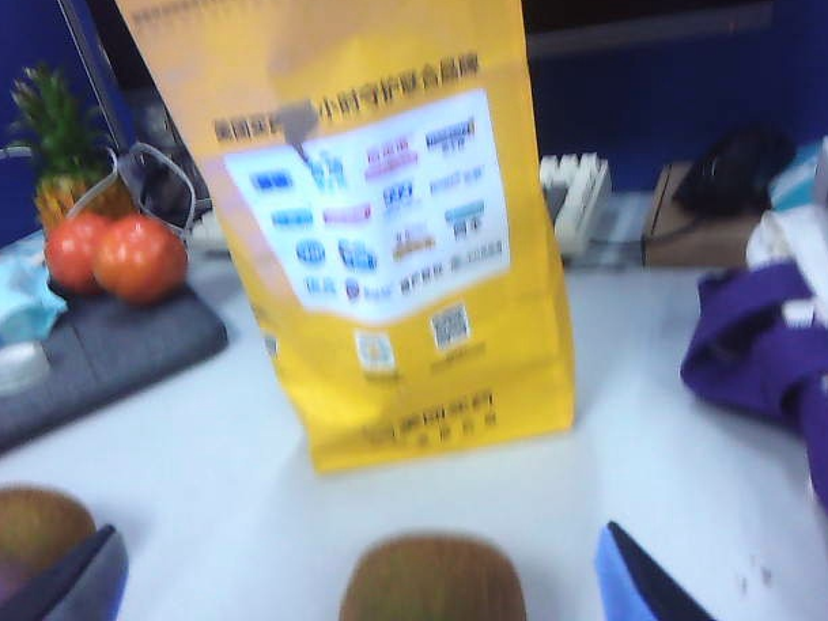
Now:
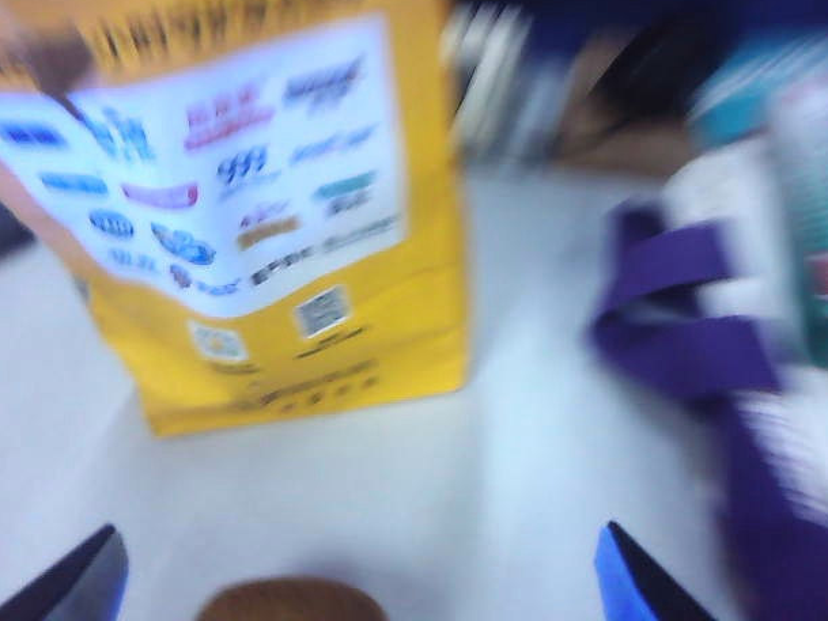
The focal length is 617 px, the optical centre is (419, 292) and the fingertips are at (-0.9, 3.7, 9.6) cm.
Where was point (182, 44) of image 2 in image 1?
[368, 108]
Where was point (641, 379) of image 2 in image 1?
[736, 403]
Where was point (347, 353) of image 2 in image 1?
[470, 377]
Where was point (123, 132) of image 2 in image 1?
[330, 167]
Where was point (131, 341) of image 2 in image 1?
[303, 385]
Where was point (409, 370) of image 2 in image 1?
[524, 404]
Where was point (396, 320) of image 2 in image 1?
[508, 344]
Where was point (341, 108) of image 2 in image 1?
[461, 153]
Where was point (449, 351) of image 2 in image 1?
[557, 387]
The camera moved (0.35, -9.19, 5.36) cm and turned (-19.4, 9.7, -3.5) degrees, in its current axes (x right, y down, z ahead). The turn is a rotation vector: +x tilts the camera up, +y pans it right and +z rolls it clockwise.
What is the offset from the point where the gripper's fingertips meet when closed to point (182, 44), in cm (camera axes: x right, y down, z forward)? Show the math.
In image 1: (368, 108)
Lens distortion: small
Corrected for the turn = (368, 108) rotated by (19.4, -9.7, 3.5) degrees = (260, -175)
Disparity in y = -175 − 44 = -219 px
Pixels from centre = -175 − 292 = -467 px
Depth = (focal length × move down − pixels from centre × move ahead) / disparity = (617 × (-9.19) − (-467) × 5.36) / (-219) = (-5670.23 − (-2503.12)) / (-219) = -3167.11 / (-219) = 14.5 cm
Right of the camera = (x − centre x) × depth / focal length = (182 − 419) × 14.5 / 617 = -5.6 cm
Down from the camera = (y − centre y) × depth / focal length = (44 − 292) × 14.5 / 617 = -5.8 cm
Offset = (right, down, depth) − fingertips = (-5.6, -5.8, 14.5) − (-0.9, 3.7, 9.6) = (-4.7, -9.5, 4.9) cm
Between the fingers? no
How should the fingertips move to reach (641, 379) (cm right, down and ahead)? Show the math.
In image 1: (736, 403)
Lens distortion: small
Corrected for the turn = (736, 403) rotated by (19.4, -9.7, 3.5) degrees = (611, 206)
Disparity in y = 206 − 379 = -173 px
Pixels from centre = 206 − 292 = -86 px
Depth = (focal length × move down − pixels from centre × move ahead) / disparity = (617 × (-9.19) − (-86) × 5.36) / (-173) = (-5670.23 − (-460.96)) / (-173) = -5209.27 / (-173) = 30.1 cm
Right of the camera = (x − centre x) × depth / focal length = (641 − 419) × 30.1 / 617 = 10.8 cm
Down from the camera = (y − centre y) × depth / focal length = (379 − 292) × 30.1 / 617 = 4.2 cm
Offset = (right, down, depth) − fingertips = (10.8, 4.2, 30.1) − (-0.9, 3.7, 9.6) = (11.7, 0.5, 20.5) cm
Between the fingers? no
